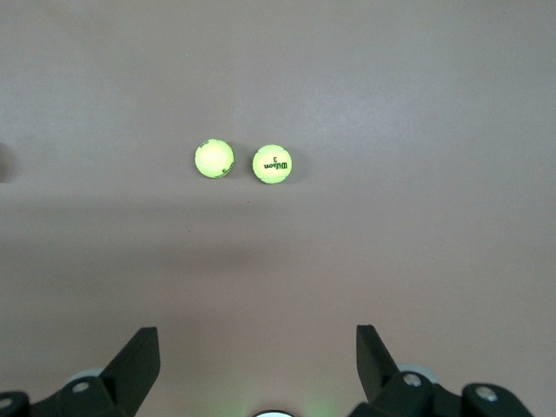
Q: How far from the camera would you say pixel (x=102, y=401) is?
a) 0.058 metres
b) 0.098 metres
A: b
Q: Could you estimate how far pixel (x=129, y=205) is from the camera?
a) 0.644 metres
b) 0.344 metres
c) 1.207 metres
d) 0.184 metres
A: a
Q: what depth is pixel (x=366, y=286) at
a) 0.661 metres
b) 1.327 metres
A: a
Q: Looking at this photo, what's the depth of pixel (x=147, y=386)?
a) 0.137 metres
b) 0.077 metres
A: a
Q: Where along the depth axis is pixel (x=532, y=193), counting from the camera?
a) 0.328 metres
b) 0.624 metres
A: b
